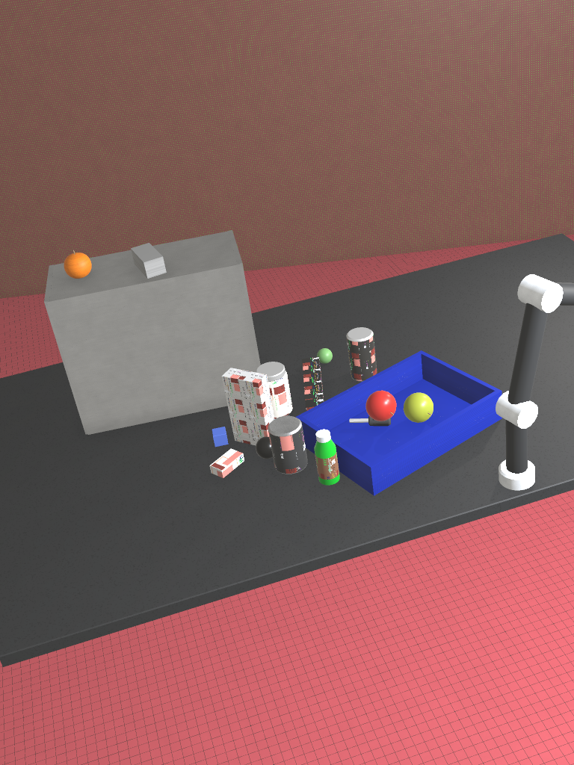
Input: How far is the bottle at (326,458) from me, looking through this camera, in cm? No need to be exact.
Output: Roughly 191 centimeters from the viewpoint.
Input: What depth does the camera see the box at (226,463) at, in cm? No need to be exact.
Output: Approximately 202 centimeters.
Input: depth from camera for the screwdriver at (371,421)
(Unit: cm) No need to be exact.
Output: 208 centimeters or so.
